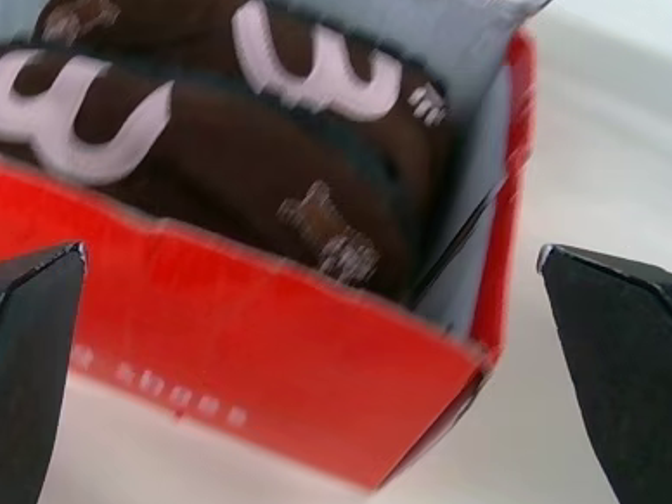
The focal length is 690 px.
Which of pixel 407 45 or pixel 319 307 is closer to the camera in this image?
pixel 319 307

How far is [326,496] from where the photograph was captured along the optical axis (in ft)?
0.666

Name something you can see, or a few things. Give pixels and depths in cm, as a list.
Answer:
- shoes (210, 135): 18.3 cm
- red wall (141, 319): 17.6 cm

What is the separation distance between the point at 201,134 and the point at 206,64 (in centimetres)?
5.3

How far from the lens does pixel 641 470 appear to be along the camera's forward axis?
8.2 centimetres

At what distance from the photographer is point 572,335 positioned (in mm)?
99

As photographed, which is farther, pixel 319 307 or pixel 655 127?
pixel 655 127

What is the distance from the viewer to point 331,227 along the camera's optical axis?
181mm

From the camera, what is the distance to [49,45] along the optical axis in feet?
0.680

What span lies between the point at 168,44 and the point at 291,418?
5.12 inches

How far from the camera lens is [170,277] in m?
0.161

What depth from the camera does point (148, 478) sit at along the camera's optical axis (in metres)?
0.190

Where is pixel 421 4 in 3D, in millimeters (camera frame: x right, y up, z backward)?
(30, 88, -245)

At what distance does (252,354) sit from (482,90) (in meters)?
0.139

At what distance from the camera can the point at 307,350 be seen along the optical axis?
0.167 meters

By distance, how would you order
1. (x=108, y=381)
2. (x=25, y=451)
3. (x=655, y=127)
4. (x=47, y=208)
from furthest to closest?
(x=655, y=127), (x=108, y=381), (x=47, y=208), (x=25, y=451)

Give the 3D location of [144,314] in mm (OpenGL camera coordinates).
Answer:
(-50, -16, -174)

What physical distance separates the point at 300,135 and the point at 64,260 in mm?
102
